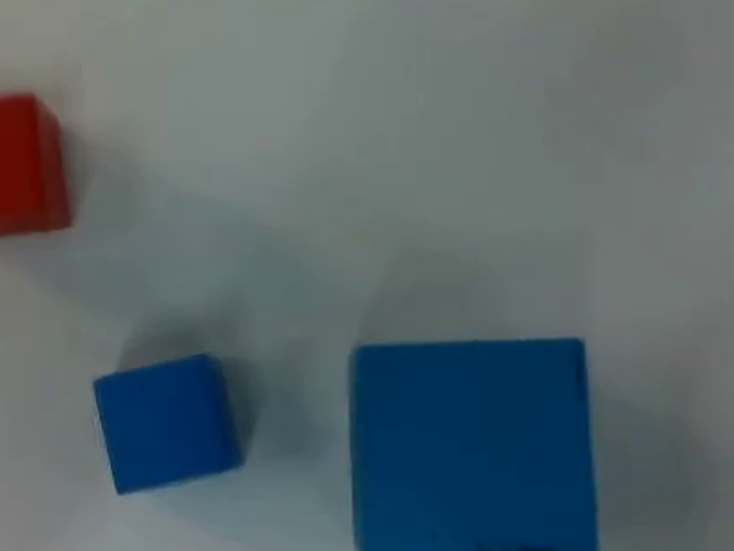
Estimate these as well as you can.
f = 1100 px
Q1. Need depth of the small blue cube at pixel (167, 421) from the camera. [cm] Round it. Don't use digits.
A1. Twenty-six centimetres

Q2. How long would a straight line from the big blue cube at pixel (475, 452) to the small blue cube at pixel (167, 421) be in cm? Round it. Don't use digits.
A2. Seven centimetres

Q3. how far is pixel (73, 550) from pixel (354, 236) in real life
[cm] Round it. Don't use digits.
A3. Eleven centimetres

Q4. what depth is the big blue cube at pixel (475, 452) at
[cm] Round it. Don't use digits.
A4. Twenty-four centimetres

Q5. Estimate how far from the lens pixel (124, 13) is. [cm] Round it. Don't use digits.
A5. Thirty centimetres

